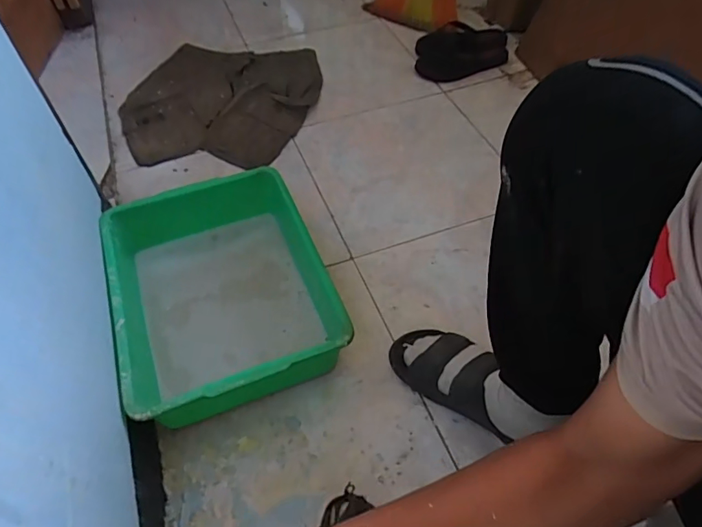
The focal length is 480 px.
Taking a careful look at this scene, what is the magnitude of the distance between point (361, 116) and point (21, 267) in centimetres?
85.8

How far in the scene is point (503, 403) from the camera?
62.1 centimetres

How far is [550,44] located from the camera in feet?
4.14

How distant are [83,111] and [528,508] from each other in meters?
1.16

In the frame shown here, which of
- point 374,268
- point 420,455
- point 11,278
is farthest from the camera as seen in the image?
point 374,268

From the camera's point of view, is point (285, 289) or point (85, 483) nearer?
point (85, 483)

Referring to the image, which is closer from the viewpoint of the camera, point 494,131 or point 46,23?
point 494,131

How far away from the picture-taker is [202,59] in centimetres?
130.0

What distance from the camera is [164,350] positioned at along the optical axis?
2.422 ft

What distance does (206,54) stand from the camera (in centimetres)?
130.3

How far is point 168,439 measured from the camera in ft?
2.23

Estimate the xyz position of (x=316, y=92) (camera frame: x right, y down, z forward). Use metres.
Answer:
(-0.087, -0.419, 1.177)

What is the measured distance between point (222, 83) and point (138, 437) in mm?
879

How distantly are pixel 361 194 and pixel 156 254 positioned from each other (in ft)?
1.36

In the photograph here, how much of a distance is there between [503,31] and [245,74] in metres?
0.72

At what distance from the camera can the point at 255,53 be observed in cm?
129.9

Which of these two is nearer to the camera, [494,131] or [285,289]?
[285,289]

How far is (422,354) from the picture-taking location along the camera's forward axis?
716 millimetres

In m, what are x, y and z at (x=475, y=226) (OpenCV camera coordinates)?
(0.238, -0.070, 0.938)

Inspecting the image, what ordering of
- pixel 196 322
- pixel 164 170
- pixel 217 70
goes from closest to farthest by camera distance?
pixel 196 322 < pixel 164 170 < pixel 217 70

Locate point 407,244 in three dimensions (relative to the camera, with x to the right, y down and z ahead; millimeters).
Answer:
(106, -36, 915)

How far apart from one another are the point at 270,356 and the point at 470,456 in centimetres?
32.0

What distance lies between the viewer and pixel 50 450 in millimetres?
383
